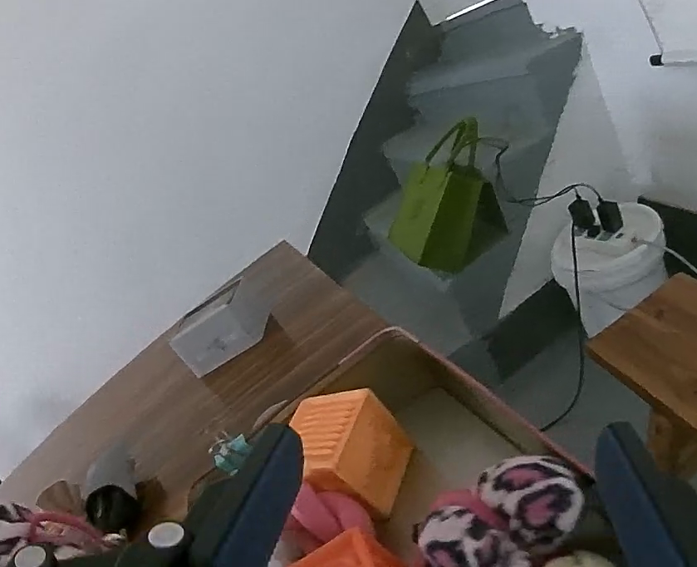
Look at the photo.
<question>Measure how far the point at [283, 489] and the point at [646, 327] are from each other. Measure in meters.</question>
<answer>0.72 m.</answer>
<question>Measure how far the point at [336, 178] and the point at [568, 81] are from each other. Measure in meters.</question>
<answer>1.09 m.</answer>
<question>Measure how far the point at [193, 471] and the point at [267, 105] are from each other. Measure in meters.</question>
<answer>1.73 m.</answer>
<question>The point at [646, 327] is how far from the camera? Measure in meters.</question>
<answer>0.66 m.</answer>
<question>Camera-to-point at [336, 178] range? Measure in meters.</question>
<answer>2.07 m.</answer>
